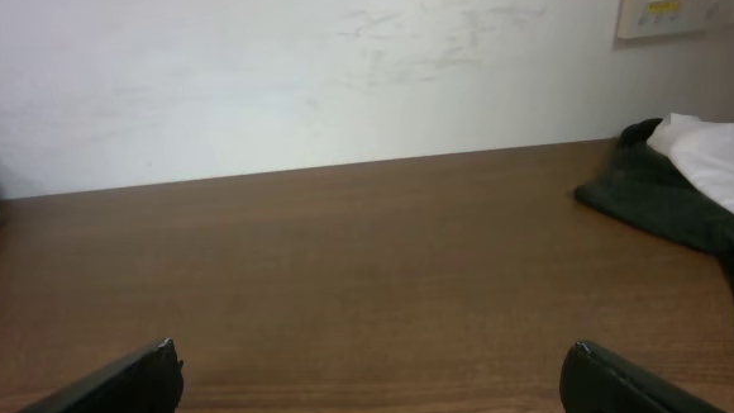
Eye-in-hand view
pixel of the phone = Not found.
wall panel position in the image = (691,8)
